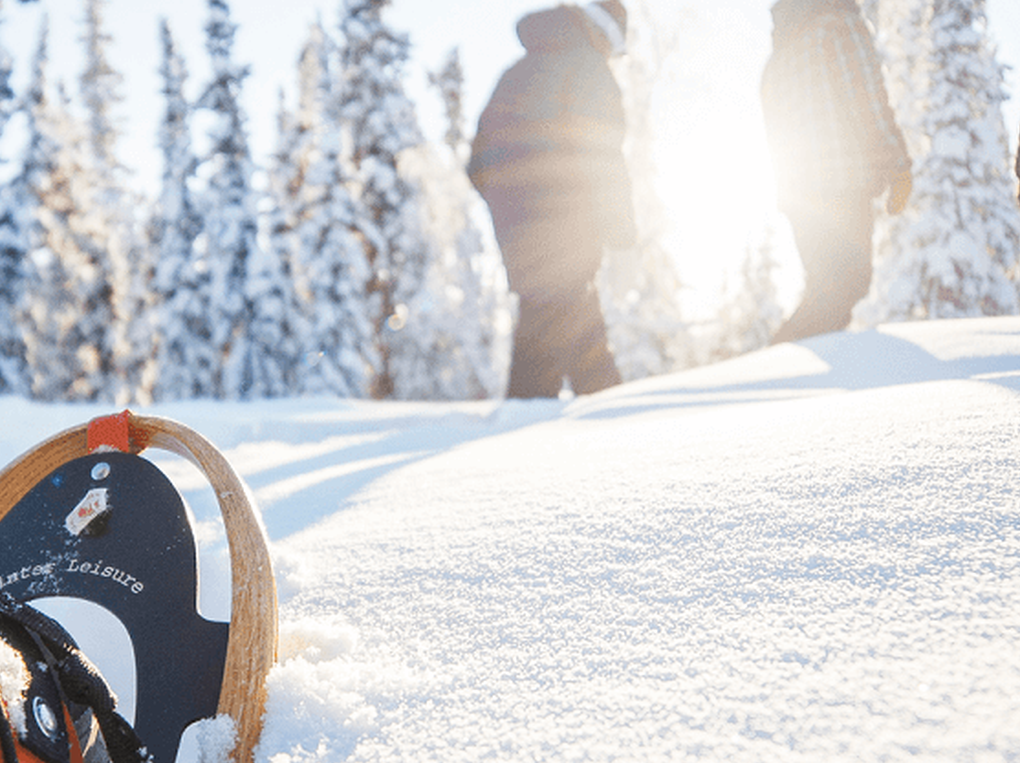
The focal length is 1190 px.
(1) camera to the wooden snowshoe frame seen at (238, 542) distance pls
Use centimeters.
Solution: 47.9
